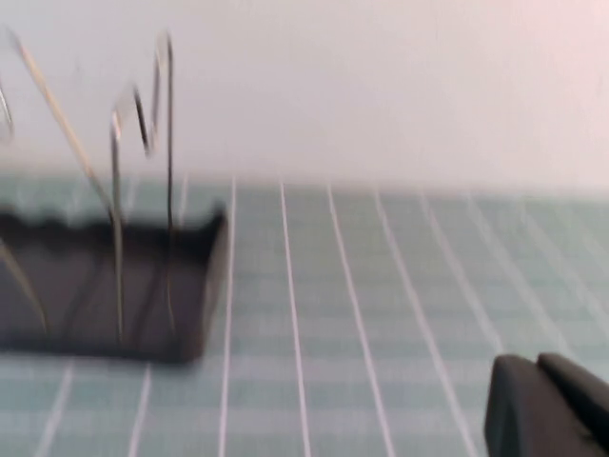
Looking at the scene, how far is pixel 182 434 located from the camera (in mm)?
326

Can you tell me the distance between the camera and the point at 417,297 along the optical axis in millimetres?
451

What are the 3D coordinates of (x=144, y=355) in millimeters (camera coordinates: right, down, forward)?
(-97, 71, 356)

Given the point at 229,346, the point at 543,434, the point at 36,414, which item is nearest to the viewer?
the point at 543,434

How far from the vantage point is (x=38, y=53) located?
0.522 m

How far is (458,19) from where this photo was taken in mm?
524

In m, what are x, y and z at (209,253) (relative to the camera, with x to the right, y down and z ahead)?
(-0.076, 0.011, 0.470)

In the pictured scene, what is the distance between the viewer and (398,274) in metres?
0.474

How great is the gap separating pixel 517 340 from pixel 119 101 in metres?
0.405

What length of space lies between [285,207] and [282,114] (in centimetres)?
9.1

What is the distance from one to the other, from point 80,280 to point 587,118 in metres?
0.497

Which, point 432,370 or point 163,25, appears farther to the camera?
point 163,25

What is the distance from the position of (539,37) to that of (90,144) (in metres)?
0.435

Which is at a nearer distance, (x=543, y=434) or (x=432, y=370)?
(x=543, y=434)

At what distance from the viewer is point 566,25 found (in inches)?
20.93

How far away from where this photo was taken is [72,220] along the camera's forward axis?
498 millimetres

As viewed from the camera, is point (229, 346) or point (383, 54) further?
point (383, 54)

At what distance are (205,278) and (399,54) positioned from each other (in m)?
0.275

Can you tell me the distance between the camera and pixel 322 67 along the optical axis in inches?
21.23

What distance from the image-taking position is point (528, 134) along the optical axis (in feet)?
1.925

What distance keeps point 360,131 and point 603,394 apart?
1.629ft

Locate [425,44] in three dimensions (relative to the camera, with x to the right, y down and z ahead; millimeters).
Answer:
(113, -181, 534)

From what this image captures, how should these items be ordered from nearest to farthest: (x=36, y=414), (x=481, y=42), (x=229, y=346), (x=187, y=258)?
(x=36, y=414) < (x=229, y=346) < (x=187, y=258) < (x=481, y=42)
